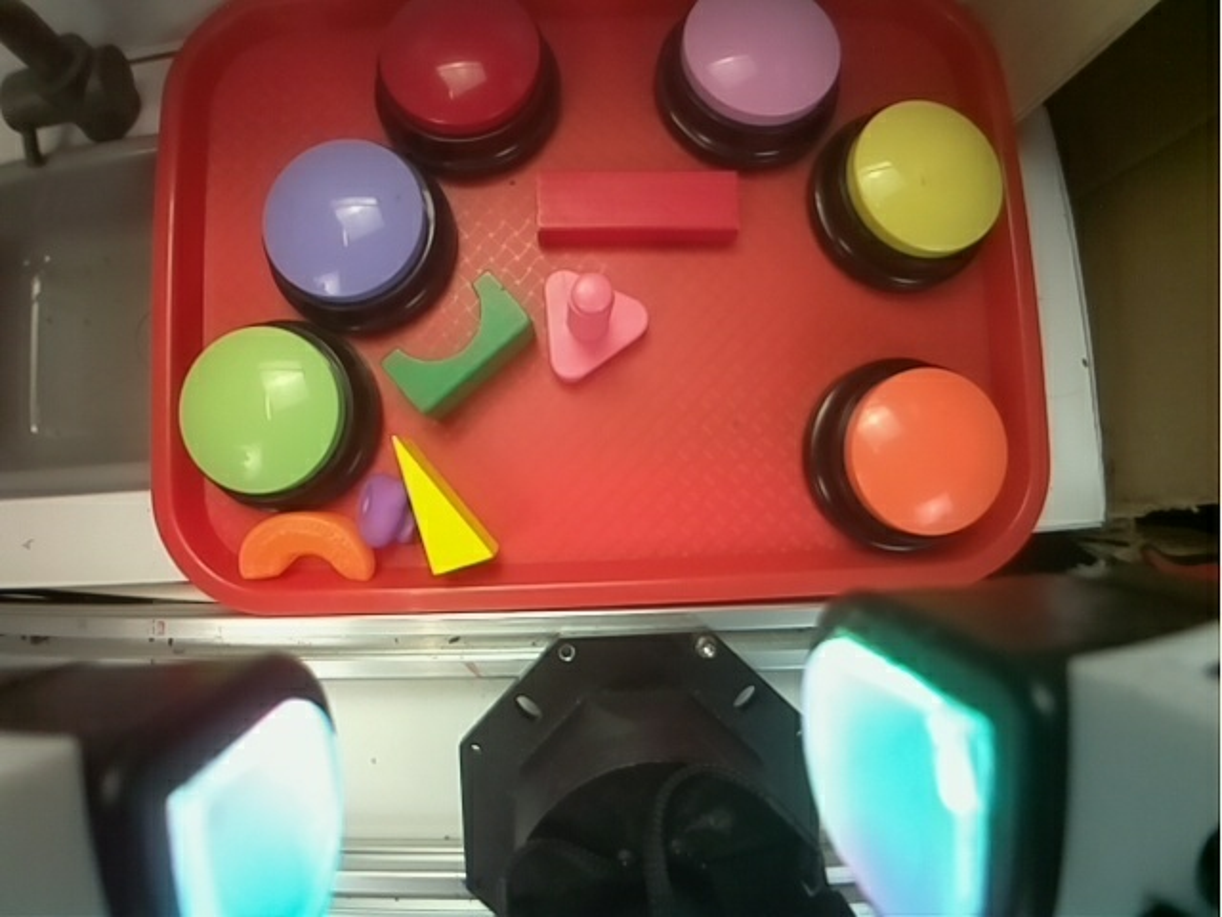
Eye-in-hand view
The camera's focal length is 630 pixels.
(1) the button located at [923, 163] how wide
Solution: 7.2 cm
